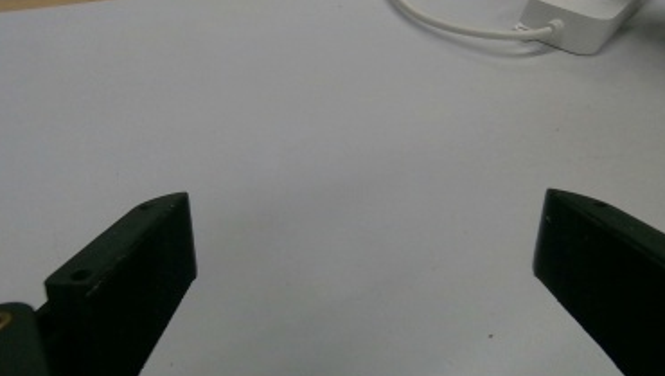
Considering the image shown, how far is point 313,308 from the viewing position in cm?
16.5

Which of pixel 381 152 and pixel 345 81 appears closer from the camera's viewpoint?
pixel 381 152

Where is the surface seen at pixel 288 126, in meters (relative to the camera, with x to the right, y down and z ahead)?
(-0.028, -0.038, 0.243)

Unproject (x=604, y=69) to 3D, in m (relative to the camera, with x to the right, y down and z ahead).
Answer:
(0.213, -0.093, 0.307)

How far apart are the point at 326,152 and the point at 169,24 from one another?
7.72 inches

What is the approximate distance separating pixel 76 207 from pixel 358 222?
0.471ft

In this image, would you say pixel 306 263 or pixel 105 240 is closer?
pixel 105 240

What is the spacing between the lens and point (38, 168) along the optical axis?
210 millimetres

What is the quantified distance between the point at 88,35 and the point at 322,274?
280 millimetres

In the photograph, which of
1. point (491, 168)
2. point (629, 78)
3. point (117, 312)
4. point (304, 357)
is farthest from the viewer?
point (629, 78)

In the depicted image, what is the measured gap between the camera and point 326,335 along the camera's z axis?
0.518 feet

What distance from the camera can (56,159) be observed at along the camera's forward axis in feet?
0.707

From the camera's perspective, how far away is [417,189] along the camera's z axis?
0.213 m

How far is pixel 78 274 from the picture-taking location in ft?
0.201

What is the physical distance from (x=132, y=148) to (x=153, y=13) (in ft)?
0.556

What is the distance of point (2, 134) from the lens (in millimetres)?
227

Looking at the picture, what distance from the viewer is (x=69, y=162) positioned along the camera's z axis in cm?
21.4

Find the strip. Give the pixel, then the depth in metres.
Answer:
(588, 15), 0.303 metres
